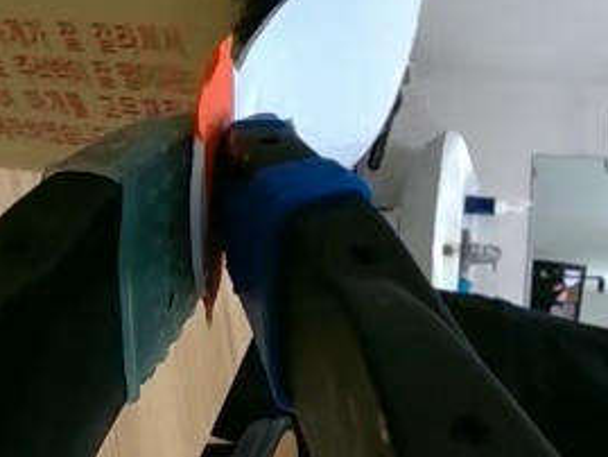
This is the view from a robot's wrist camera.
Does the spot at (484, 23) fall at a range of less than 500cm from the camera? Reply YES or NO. YES
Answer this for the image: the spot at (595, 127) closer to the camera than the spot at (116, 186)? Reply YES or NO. NO
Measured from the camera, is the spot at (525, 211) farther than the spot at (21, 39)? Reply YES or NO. YES
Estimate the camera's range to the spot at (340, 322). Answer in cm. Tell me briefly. I'd estimate 8.4cm.
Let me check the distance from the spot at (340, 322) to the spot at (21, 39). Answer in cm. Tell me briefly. It comes to 10.1cm.
